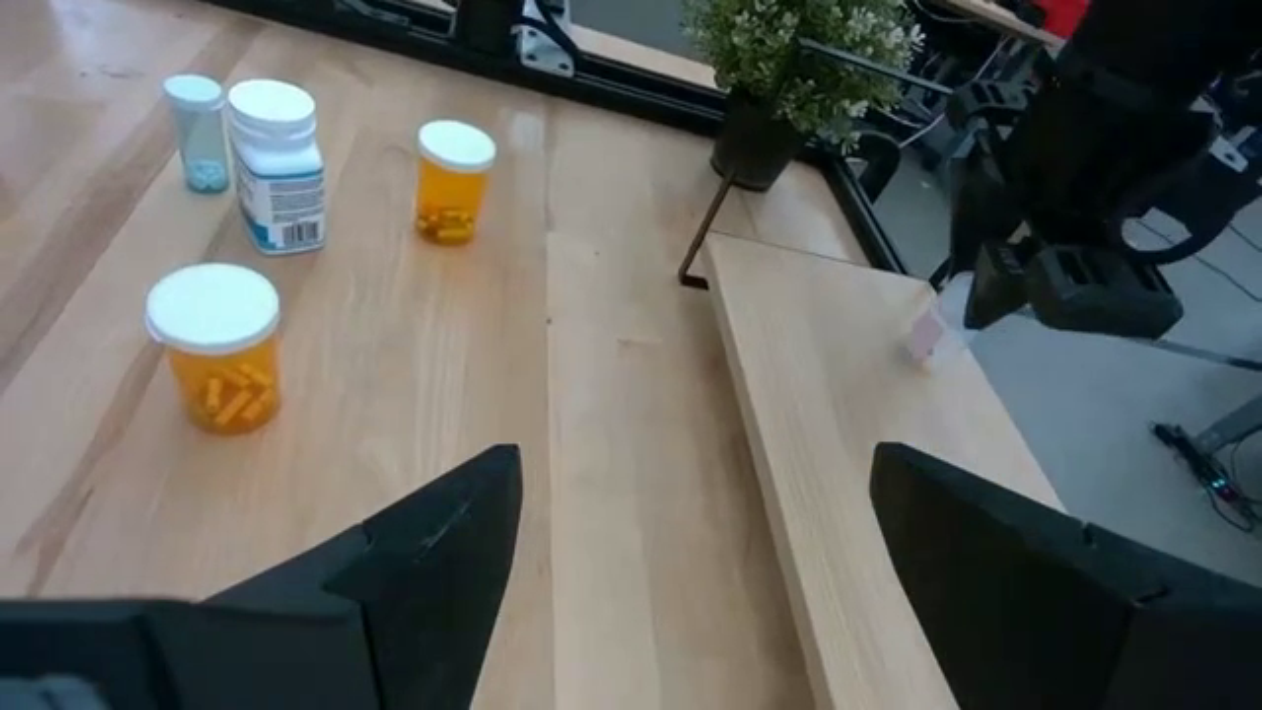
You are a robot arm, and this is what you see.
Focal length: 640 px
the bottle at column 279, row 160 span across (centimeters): 4
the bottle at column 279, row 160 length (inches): 4
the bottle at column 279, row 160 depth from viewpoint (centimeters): 33
